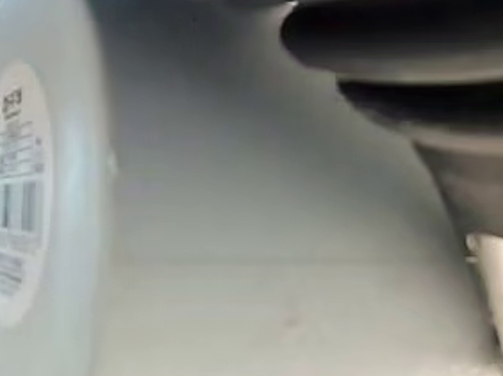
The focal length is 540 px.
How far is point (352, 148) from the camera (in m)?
0.08
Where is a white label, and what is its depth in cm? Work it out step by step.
Location: (18, 134)
Edge pixels: (8, 325), (25, 65)
Apparent size = √((25 - 8)² + (325 - 65)²) = 261 px
Physical size ≈ 4.2 cm
Depth = focal length × physical size / apparent size = 540 × 4.2 / 261 = 8.7 cm
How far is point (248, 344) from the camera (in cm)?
6.9
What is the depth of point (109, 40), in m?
0.07
